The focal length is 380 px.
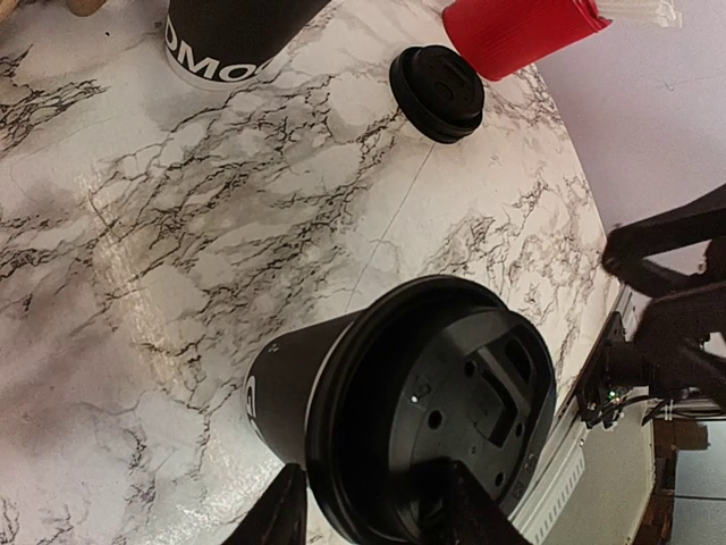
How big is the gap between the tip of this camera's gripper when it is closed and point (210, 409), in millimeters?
107

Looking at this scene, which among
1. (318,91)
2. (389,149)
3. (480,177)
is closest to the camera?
(318,91)

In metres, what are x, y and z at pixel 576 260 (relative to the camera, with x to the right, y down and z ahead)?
(0.256, -0.024, 0.427)

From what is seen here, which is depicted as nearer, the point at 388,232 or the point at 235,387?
the point at 235,387

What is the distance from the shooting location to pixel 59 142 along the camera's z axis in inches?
5.32

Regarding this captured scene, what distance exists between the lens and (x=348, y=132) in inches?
9.52

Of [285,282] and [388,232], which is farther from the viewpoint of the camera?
[388,232]

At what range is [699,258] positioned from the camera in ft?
1.563

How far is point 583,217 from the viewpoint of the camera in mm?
466

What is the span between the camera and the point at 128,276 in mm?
153

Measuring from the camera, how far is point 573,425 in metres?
0.380

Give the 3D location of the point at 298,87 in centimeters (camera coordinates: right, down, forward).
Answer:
(-4.6, -12.3, 22.3)

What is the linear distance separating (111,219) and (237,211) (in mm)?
66

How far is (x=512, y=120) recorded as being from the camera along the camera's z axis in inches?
15.13

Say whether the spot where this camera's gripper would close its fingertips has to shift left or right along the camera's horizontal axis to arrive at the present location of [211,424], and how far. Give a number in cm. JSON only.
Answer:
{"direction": "left", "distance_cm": 7.7}

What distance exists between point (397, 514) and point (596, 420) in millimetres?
435

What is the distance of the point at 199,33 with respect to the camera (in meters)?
0.140

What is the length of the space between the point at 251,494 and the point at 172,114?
20.3 centimetres

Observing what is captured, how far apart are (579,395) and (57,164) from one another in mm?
505

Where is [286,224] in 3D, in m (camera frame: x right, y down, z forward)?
(-0.046, -0.031, 0.206)

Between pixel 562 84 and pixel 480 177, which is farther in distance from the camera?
pixel 562 84

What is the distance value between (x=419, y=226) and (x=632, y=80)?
18.37 inches

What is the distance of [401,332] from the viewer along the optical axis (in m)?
0.093

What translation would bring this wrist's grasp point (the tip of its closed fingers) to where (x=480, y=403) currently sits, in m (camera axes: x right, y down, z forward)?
(0.030, -0.019, 0.007)

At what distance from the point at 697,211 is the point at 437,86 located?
0.222 m

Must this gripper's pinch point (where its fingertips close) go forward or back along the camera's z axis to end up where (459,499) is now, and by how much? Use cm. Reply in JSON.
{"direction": "back", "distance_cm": 2.1}

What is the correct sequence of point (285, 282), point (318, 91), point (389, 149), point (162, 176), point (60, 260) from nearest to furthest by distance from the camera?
1. point (60, 260)
2. point (162, 176)
3. point (285, 282)
4. point (318, 91)
5. point (389, 149)
